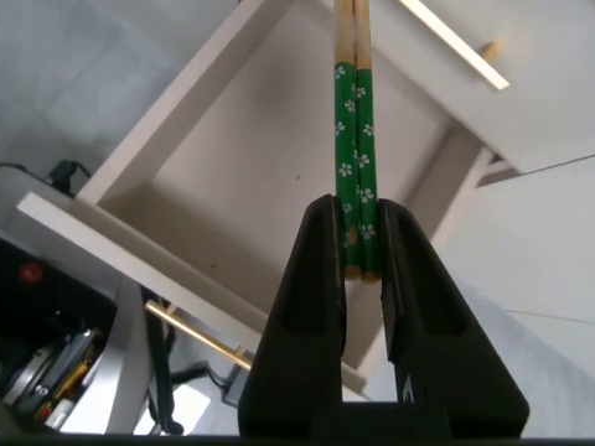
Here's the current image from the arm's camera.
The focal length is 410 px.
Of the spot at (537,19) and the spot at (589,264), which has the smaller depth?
spot at (537,19)

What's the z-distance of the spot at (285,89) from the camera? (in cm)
59.6

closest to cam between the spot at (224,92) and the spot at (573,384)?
spot at (224,92)

